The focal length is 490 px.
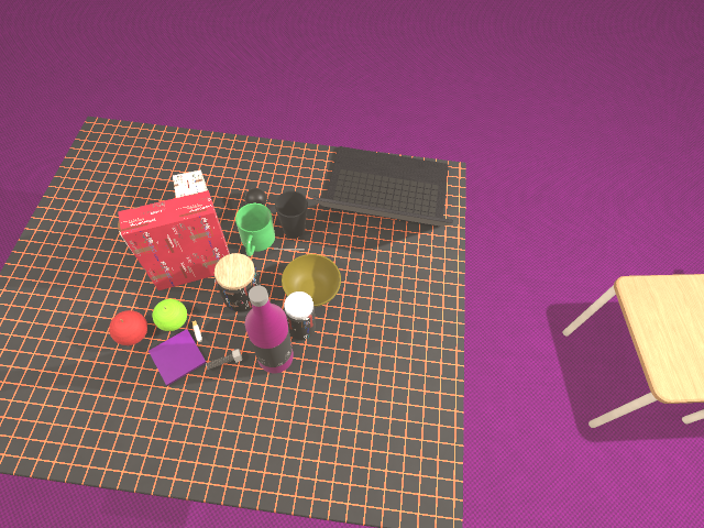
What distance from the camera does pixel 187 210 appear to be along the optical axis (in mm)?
946

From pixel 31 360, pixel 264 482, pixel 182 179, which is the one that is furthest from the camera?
pixel 182 179

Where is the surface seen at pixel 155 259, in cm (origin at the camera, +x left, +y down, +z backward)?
(40.7, -1.0, -100.9)

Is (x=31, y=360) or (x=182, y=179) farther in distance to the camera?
(x=182, y=179)

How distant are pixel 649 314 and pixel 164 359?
1.52 m

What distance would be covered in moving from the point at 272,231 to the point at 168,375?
1.284 feet

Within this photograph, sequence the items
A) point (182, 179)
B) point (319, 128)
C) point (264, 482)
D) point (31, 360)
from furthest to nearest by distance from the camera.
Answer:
1. point (319, 128)
2. point (182, 179)
3. point (31, 360)
4. point (264, 482)

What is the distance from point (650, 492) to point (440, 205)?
1412mm

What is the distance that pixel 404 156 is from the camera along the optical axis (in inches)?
52.44

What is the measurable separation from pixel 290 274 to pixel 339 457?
0.41 metres

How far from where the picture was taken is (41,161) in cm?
243.0

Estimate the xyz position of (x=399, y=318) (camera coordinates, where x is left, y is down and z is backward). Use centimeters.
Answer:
(-10.9, 12.4, -110.3)

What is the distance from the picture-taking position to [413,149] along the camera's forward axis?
8.447ft

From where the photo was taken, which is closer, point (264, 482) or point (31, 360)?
point (264, 482)

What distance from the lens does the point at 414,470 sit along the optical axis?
944mm

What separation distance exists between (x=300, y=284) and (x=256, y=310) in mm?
325

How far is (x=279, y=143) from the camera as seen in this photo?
1.35 meters

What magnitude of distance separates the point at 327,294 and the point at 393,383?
0.818ft

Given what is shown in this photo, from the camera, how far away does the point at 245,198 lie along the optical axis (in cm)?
120.5

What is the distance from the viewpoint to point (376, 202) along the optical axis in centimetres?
124.9

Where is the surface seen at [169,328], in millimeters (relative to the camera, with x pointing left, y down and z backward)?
(385, 136, -1028)

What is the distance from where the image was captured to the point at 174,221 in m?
0.93
